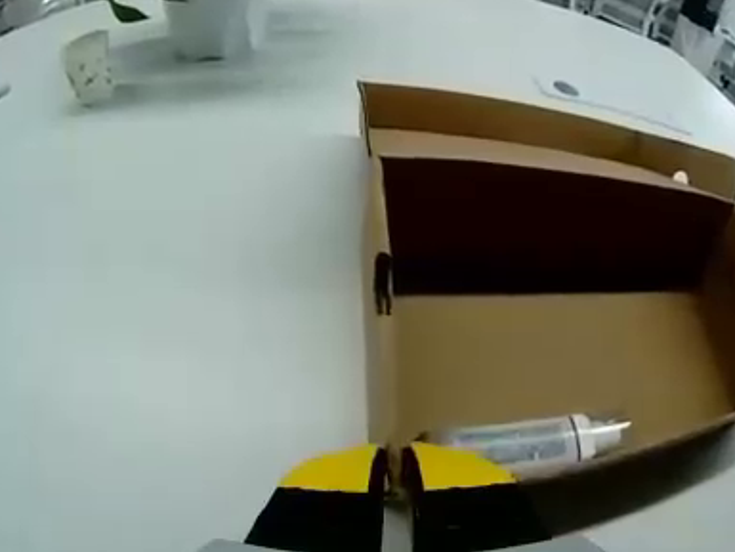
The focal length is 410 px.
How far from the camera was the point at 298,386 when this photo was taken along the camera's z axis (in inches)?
8.52

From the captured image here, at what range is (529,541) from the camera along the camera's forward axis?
2.38 inches

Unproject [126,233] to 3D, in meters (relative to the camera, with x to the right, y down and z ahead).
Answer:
(-0.187, -0.031, 0.272)

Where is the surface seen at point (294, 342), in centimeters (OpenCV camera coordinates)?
(-4.3, 3.9, 23.2)

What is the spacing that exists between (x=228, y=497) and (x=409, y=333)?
140mm

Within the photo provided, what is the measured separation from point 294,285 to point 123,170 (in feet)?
0.705

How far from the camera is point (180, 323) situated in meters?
0.233

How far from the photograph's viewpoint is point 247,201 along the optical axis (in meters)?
0.296

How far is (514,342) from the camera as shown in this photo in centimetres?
23.6

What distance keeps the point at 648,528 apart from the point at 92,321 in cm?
38.1

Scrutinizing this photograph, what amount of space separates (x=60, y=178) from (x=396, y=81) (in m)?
0.383

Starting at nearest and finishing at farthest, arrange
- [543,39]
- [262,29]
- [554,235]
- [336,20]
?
1. [554,235]
2. [262,29]
3. [336,20]
4. [543,39]

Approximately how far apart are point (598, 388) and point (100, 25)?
1011 millimetres

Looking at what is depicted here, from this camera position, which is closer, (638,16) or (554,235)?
(554,235)

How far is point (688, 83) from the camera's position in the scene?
2.121ft

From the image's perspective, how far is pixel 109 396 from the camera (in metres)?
0.200

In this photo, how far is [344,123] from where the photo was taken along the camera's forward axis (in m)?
0.365

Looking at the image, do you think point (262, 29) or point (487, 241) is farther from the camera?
point (262, 29)

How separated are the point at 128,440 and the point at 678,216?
1.268 ft

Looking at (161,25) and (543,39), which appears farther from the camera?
(543,39)

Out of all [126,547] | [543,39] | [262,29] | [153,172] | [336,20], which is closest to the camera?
[126,547]

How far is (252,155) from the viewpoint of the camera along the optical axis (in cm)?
33.0

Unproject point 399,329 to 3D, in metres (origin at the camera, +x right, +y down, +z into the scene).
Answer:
(0.019, 0.032, 0.237)
